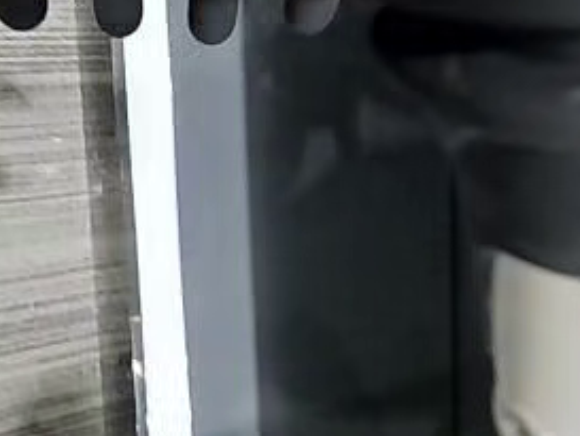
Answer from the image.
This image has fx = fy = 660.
From the camera's point of view, is the spot at (15, 18) more than 10 centimetres away? Reply YES or NO.
Answer: YES
What is the distance between the camera and the spot at (192, 415)?
Answer: 52.1 centimetres
How far is the spot at (190, 186) away from the spot at (177, 211)?
Answer: 2.2 centimetres
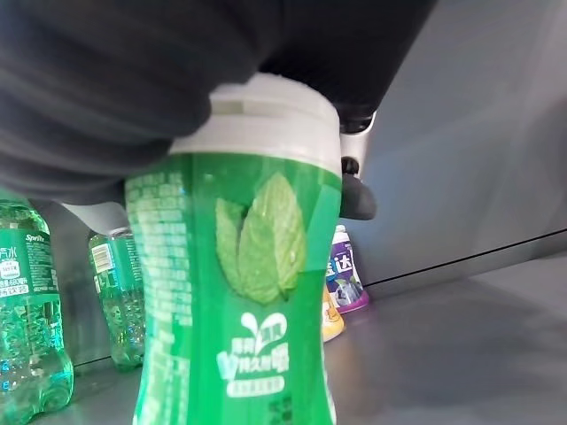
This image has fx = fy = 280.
From the camera's point of view, is the spot at (547, 357) more than 17 centimetres away? Reply YES or NO.
Answer: NO
What is the distance between the camera and the spot at (181, 391)?
Answer: 6.4 centimetres
How far is the spot at (151, 294) away from the spot at (423, 82)?
Answer: 35.6 centimetres
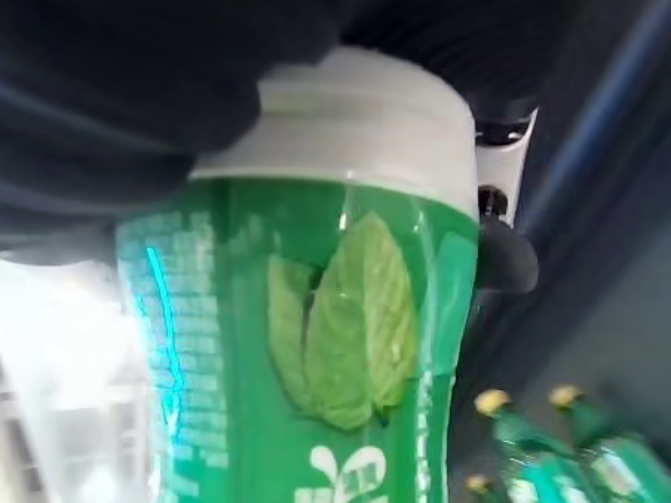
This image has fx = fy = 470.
From the camera's point of view, is the spot at (296, 267) more than 11 centimetres away? Reply YES or NO.
Answer: NO
What is the distance between the camera and the spot at (351, 355)?
Answer: 6.3 centimetres
How far is the spot at (417, 198) away from the spot at (241, 64)?
Answer: 2.8 centimetres
